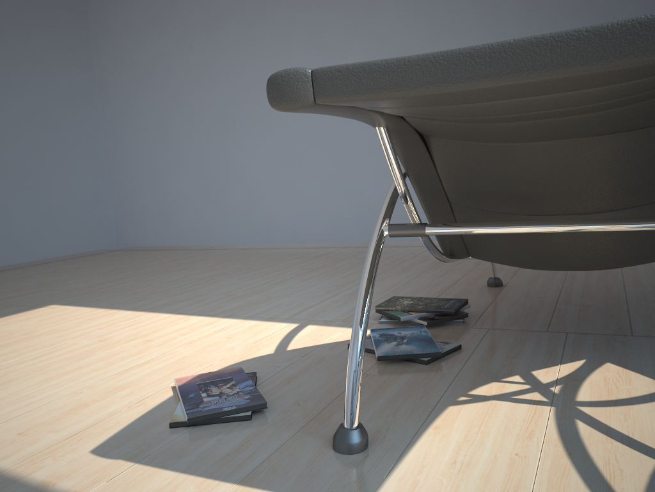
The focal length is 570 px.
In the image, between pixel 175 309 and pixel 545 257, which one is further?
pixel 175 309

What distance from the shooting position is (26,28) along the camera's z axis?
500 centimetres

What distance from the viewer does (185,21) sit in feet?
16.8

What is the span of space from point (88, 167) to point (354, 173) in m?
2.76

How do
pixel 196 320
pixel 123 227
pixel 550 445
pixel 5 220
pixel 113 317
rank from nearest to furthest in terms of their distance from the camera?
pixel 550 445 → pixel 196 320 → pixel 113 317 → pixel 5 220 → pixel 123 227

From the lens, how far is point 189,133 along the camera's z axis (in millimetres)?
5273

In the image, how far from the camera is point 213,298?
2.89m

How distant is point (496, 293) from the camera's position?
254cm

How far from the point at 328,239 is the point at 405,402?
344 centimetres

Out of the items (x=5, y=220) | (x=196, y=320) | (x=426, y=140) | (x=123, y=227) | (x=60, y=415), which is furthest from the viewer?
(x=123, y=227)

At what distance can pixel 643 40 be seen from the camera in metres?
0.56

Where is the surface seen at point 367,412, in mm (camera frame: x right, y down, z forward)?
(94, 391, 1331)

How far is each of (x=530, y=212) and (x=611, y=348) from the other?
58 cm

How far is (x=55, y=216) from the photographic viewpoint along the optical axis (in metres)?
5.24

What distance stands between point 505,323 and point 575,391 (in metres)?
0.66

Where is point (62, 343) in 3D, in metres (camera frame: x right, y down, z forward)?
(-1.02, 0.37, 2.19)

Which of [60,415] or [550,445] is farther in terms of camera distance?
[60,415]

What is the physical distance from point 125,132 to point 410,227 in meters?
4.95

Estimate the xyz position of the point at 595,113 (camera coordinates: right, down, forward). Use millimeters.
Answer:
(453, -223, 958)

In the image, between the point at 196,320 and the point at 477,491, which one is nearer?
the point at 477,491

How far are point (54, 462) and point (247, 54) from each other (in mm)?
4262

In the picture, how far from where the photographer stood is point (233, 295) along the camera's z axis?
293 cm

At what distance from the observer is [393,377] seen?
1553 mm
